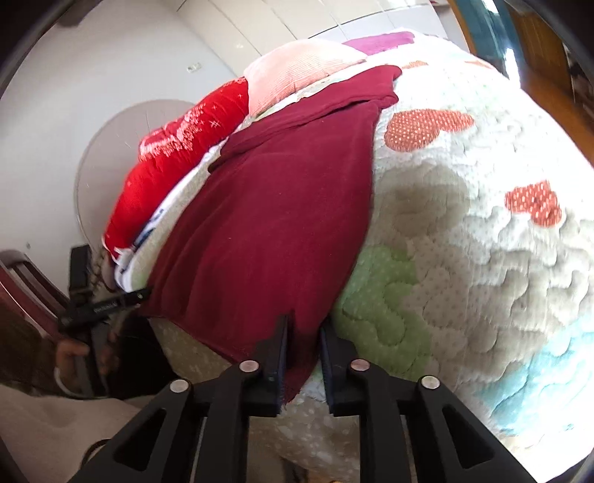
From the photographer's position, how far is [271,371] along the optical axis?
7.8 centimetres

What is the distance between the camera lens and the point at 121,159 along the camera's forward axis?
111.9cm

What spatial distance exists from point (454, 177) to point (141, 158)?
0.901 meters

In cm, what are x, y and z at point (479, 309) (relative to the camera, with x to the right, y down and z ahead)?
(8.2, 2.1, 7.8)

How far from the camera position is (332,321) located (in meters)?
0.123

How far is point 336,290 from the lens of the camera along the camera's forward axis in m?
0.127

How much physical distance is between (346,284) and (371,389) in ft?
0.236

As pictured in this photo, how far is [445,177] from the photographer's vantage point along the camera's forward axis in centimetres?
12.3

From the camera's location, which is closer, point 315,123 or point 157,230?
point 315,123

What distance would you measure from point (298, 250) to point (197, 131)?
75.1 centimetres

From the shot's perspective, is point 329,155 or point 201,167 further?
point 201,167

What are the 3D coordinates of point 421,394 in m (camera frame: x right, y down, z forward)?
(0.041, 0.043, 0.058)

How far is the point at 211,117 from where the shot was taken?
660 millimetres

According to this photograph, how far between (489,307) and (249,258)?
0.538ft

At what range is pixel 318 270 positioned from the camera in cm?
13.6

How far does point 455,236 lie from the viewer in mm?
102

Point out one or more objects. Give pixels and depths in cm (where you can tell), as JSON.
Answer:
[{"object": "dark chair", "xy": [26, 297]}, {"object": "pink pillow", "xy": [297, 74], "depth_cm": 51.5}]

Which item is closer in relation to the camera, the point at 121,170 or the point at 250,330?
the point at 250,330
